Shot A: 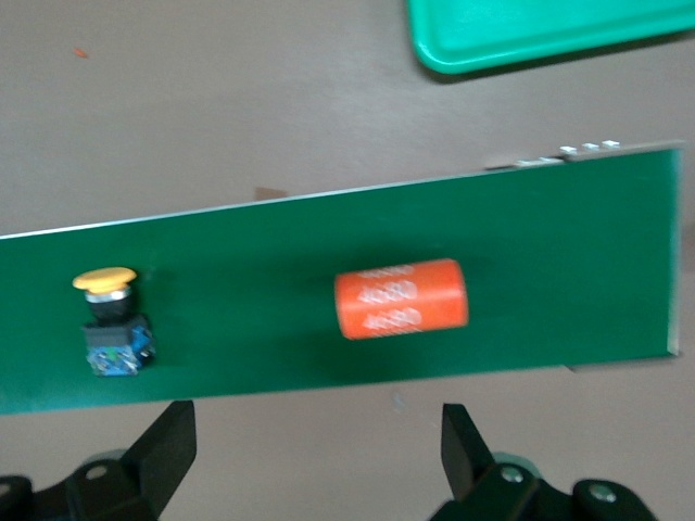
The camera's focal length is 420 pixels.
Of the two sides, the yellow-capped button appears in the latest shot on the left.
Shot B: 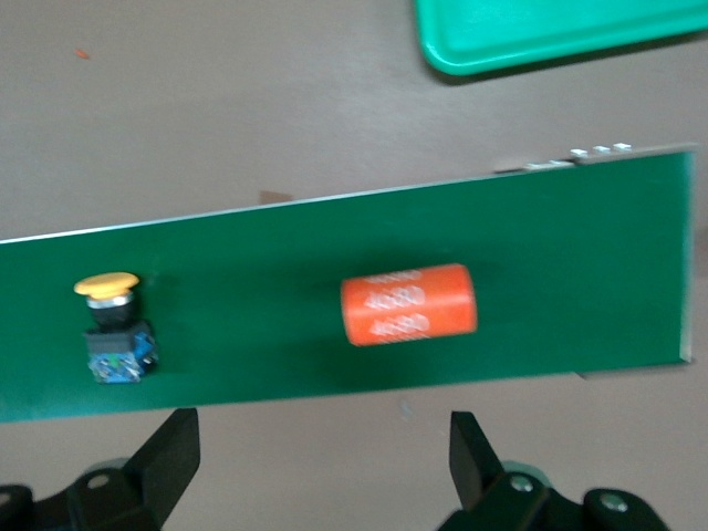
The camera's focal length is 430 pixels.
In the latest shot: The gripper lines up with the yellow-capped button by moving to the left.
